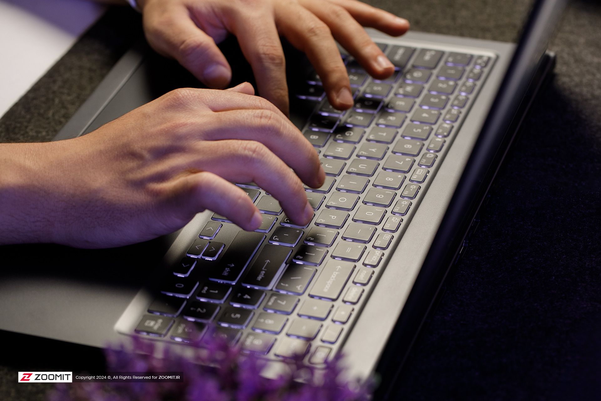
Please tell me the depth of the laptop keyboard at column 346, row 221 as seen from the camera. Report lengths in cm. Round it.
62 cm
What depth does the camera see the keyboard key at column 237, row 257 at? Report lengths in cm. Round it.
60 cm
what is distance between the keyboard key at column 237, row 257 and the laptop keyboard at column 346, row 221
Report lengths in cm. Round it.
8 cm
